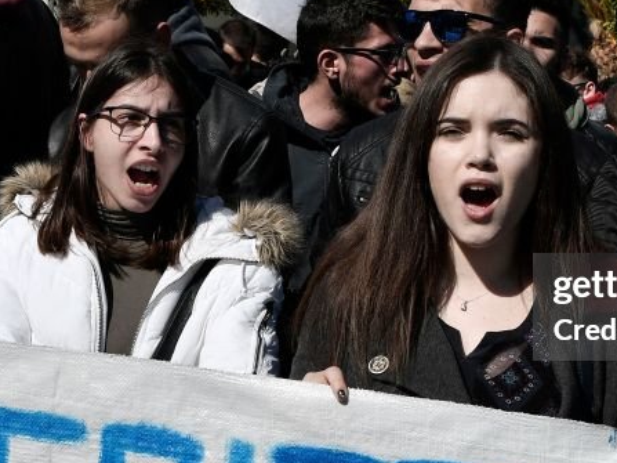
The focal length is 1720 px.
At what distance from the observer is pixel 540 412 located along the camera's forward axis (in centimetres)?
304

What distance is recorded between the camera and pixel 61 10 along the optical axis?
4.55 m

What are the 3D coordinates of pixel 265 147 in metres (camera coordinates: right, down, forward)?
(-0.10, -0.21, 4.23)

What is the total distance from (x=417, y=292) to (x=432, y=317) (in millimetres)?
51

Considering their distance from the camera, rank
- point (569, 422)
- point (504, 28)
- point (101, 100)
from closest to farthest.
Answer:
point (569, 422)
point (101, 100)
point (504, 28)

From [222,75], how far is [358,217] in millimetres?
1631

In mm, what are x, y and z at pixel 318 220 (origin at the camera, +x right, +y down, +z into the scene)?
(25, -28, 4406)

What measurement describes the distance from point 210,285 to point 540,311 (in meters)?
0.69

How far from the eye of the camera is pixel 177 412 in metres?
3.19

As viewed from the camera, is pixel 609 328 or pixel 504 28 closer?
pixel 609 328

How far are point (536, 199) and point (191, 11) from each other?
2.41 metres

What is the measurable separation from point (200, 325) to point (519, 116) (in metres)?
0.74

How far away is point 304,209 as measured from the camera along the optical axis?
4.65 metres

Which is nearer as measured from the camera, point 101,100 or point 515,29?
point 101,100

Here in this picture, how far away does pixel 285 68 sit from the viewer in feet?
17.7

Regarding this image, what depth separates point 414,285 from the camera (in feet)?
10.0

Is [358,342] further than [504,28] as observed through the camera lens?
No

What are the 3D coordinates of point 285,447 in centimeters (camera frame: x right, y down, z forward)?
(-4, 39, 312)

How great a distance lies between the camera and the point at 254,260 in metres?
3.36

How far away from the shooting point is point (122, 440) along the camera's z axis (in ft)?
10.5

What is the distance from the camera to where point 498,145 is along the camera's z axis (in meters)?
3.10

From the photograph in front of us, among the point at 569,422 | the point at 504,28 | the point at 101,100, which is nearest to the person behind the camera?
the point at 569,422

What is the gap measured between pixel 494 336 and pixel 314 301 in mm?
344
